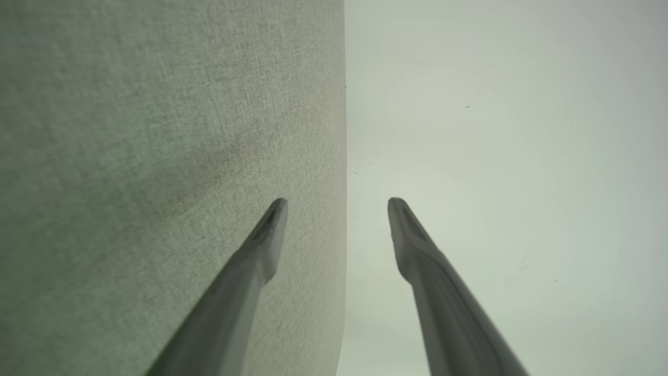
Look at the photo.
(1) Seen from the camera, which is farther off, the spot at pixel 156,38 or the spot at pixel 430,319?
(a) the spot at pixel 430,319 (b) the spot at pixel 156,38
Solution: b
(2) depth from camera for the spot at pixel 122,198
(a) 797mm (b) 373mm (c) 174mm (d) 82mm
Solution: d
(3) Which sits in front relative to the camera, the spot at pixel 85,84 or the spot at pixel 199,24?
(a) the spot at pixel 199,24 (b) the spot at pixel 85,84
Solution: b
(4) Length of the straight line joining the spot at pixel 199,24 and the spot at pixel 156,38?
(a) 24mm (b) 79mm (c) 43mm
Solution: a
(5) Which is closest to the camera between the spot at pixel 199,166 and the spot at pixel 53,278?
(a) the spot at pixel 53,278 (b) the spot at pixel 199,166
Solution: a
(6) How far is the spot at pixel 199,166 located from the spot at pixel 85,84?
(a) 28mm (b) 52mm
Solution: b
